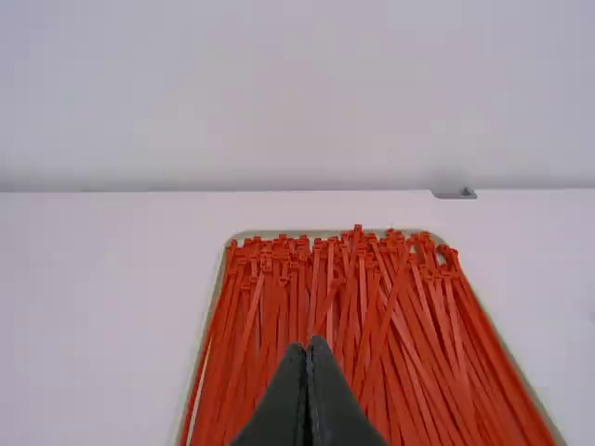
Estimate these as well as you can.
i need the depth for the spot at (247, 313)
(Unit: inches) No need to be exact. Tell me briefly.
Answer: The spot at (247, 313) has a depth from the camera of 13 in.
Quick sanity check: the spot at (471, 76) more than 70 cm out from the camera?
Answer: Nope
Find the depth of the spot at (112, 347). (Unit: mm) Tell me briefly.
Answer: The camera is separated from the spot at (112, 347) by 312 mm.
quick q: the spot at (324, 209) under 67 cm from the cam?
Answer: Yep
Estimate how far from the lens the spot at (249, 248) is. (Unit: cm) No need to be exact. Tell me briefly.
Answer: The spot at (249, 248) is at a depth of 42 cm.
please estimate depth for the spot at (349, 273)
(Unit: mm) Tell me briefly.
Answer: The range from the camera to the spot at (349, 273) is 369 mm.
